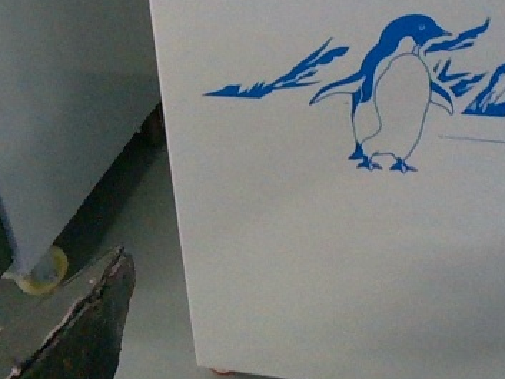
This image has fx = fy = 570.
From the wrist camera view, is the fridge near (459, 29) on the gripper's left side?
No
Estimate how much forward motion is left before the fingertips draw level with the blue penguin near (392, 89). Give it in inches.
Approx. 10.5 in
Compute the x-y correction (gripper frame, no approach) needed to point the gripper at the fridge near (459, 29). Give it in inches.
Right 3.3 in, then down 1.5 in
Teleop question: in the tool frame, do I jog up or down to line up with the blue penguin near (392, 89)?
Down
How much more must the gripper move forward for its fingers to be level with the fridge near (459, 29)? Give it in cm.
Approx. 25.8 cm
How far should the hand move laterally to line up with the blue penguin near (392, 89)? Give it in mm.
Right 46 mm
